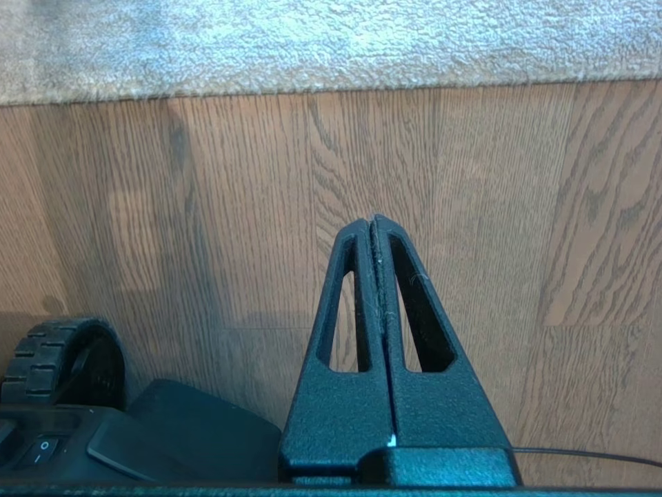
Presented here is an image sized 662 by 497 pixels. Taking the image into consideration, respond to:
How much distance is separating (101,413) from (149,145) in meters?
0.26

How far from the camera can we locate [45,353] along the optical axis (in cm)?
44.8

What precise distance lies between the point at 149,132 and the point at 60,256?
0.638 ft

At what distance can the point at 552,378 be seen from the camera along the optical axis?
0.54 metres

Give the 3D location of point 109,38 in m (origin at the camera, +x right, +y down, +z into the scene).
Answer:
(-0.205, -0.194, 0.411)

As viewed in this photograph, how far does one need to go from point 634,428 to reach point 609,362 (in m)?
0.12

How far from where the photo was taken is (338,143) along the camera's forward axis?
0.44 meters

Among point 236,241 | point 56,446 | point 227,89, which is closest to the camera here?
point 56,446

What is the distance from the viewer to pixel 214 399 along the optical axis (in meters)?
0.56

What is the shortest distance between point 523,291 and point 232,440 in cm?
37.8

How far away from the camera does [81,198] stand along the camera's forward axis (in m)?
0.49

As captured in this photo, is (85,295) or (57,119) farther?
(85,295)

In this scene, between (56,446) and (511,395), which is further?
(511,395)

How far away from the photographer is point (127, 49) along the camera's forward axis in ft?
1.36

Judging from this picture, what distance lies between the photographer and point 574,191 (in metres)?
0.45

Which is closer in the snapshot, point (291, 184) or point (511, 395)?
point (291, 184)

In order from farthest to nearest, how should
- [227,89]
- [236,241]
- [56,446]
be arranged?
[236,241]
[227,89]
[56,446]

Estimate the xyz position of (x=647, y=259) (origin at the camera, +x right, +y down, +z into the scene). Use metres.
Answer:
(0.344, 0.013, 0.474)

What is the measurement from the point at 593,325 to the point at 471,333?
140mm

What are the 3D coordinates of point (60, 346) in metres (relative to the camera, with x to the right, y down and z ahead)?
(-0.277, 0.101, 0.453)

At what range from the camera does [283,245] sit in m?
0.49

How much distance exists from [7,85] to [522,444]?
2.380 ft

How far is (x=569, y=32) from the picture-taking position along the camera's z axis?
1.264ft
